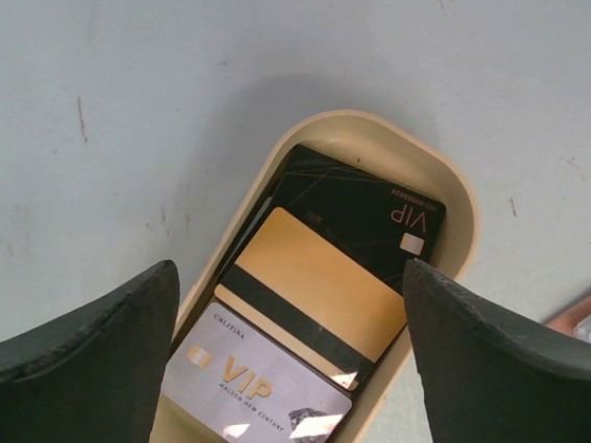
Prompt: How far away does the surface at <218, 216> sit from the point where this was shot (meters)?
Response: 0.250 meters.

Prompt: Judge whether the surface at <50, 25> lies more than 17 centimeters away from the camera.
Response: Yep.

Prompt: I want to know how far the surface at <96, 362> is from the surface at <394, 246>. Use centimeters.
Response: 16.6 centimeters.

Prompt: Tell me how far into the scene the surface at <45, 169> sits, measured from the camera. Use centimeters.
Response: 25.2 centimeters.

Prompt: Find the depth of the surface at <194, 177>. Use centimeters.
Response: 24.9 centimeters.

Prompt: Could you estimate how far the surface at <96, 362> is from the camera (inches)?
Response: 3.4 inches.

